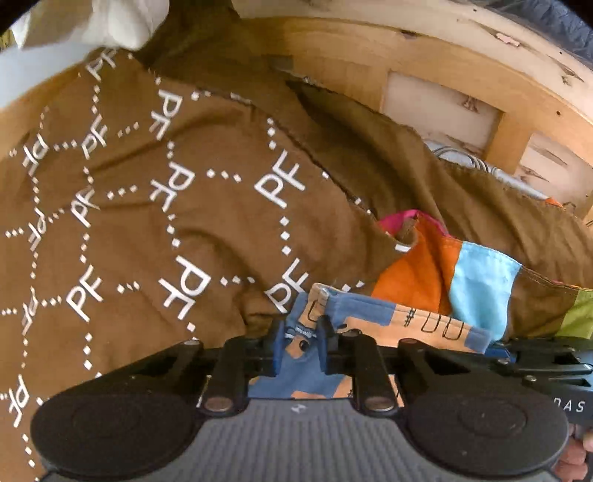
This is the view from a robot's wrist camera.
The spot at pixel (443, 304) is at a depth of 17.2 centimetres.
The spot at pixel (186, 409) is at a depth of 5.6 centimetres.
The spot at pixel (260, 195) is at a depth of 16.6 centimetres.
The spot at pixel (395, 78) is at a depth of 27.4 centimetres.
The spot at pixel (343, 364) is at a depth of 9.3 centimetres.
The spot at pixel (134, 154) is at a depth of 16.3 centimetres.
